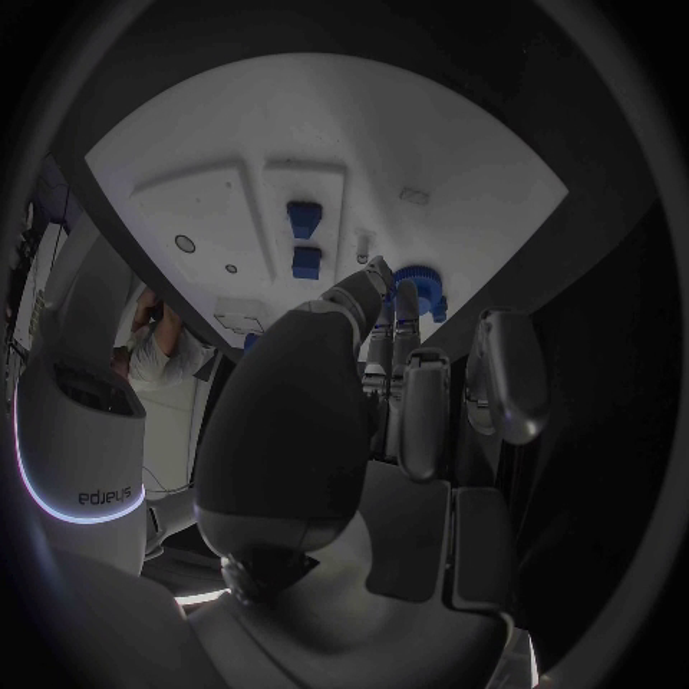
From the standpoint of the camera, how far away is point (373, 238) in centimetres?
15.2

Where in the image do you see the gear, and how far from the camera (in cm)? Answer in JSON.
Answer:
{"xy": [422, 286], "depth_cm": 17.8}

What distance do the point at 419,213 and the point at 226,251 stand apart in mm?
167

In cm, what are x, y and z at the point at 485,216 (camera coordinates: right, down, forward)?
(10.7, -8.0, 11.5)

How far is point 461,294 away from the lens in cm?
20.0

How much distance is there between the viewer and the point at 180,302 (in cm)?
25.1

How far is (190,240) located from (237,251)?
49 mm

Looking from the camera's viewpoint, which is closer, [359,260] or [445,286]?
[359,260]

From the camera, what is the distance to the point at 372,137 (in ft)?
0.281

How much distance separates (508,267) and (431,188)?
0.117 m

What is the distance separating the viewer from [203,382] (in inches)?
49.26

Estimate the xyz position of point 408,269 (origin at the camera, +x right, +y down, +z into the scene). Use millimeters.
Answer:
(57, -58, 174)

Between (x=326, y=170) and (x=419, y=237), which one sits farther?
(x=419, y=237)

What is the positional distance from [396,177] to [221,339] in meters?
0.424

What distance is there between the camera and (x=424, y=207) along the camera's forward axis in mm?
121

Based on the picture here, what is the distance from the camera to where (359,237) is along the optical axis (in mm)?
152

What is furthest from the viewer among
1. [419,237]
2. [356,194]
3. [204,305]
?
[204,305]

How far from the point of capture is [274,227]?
0.434 ft
